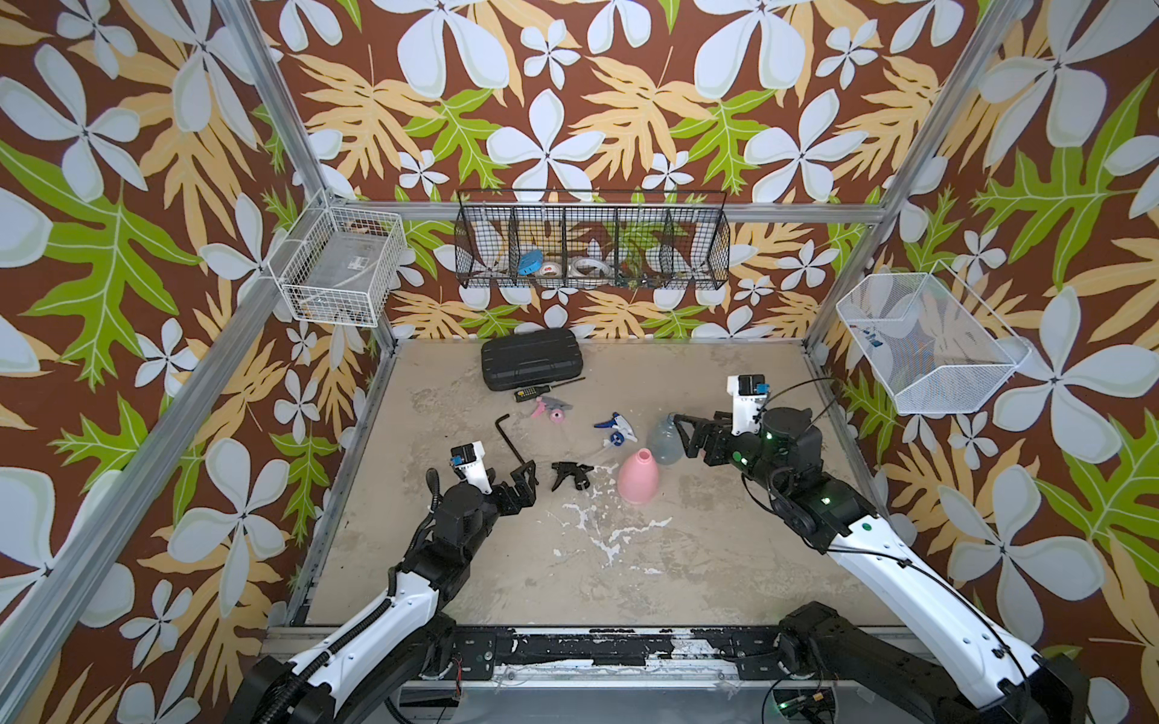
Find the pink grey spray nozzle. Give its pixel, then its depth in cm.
(556, 408), 106.9 cm
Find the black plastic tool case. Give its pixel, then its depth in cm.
(537, 357), 111.4 cm
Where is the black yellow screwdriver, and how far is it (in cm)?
(530, 393), 109.7 cm
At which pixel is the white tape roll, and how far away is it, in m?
(591, 266), 1.005 m
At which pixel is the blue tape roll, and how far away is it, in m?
(528, 261), 0.989 m
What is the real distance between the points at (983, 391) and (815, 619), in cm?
45.4
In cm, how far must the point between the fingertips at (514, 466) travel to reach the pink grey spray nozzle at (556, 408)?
25.6
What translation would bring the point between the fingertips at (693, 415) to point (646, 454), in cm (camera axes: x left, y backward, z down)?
6.8, -9.4, 8.1
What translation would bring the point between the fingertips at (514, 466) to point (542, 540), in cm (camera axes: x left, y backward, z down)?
-5.1, -6.0, 16.3
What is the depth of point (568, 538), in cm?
89.1
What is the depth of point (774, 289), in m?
1.143
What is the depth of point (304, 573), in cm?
89.0
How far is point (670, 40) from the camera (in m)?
0.731
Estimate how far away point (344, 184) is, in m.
0.923
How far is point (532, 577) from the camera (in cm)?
84.2
